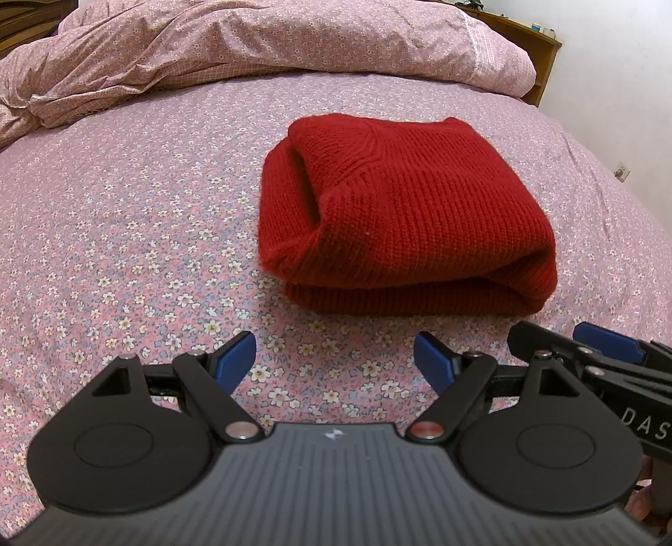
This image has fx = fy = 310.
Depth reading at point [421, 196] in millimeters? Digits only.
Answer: 161
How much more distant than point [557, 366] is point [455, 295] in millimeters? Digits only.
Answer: 123
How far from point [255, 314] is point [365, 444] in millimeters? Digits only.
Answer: 160
